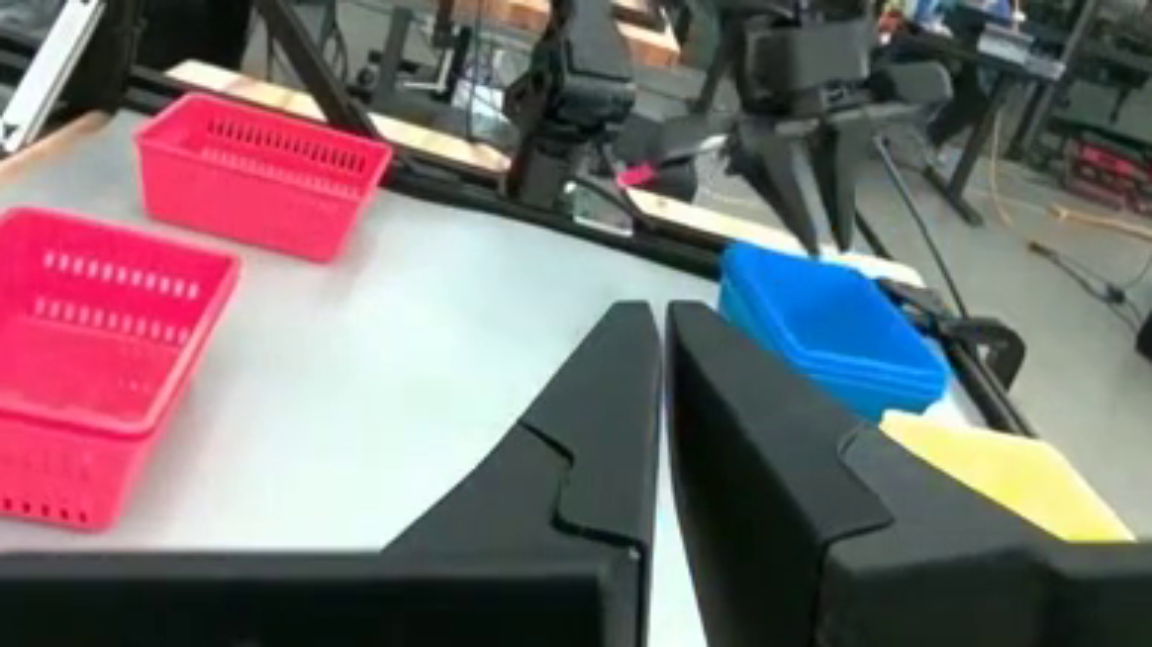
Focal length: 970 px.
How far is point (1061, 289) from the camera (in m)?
3.875
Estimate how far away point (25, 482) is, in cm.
36.2
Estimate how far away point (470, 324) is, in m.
0.621
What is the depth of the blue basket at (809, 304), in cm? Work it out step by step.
Actual size: about 17.1 cm
Opposite edges: (727, 249), (937, 399)
Apparent size = sqrt((937 - 727)^2 + (399 - 249)^2) = 258 px
Distance from the camera = focal length * actual size / apparent size = 970 * 17.1 / 258 = 64.3 cm
